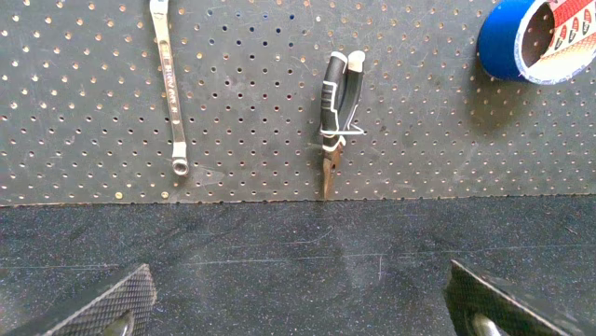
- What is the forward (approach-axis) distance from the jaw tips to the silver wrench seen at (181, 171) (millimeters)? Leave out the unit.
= 221
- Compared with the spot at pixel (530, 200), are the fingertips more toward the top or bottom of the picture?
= bottom
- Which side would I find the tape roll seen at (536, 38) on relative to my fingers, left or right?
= right
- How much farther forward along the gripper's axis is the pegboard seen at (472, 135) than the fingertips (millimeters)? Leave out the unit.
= 286
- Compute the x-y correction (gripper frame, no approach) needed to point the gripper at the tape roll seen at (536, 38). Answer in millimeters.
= 238 right; 56 up
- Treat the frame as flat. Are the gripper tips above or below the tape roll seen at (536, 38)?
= below
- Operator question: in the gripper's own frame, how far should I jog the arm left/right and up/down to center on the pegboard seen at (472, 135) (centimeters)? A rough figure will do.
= 20 right; 5 down
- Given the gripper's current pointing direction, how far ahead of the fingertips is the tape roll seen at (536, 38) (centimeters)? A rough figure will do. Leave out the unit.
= 29
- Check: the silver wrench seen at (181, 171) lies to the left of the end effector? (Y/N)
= Y
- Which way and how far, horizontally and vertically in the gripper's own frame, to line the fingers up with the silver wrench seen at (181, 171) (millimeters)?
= 139 left; 79 down
